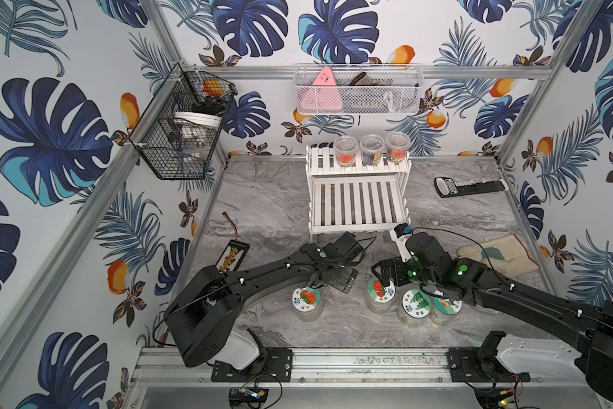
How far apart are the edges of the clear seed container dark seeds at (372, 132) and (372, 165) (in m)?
0.091
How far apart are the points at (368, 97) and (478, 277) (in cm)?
65.0
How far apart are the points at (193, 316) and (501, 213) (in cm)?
101.6
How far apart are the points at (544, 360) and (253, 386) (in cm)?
64.6
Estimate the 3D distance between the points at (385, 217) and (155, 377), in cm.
73.7
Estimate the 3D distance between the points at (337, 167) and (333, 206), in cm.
15.2
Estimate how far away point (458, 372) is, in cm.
74.9
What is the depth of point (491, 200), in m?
1.111
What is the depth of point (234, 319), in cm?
44.2
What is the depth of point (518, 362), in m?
0.601
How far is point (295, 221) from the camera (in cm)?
104.7
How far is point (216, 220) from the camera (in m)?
1.046
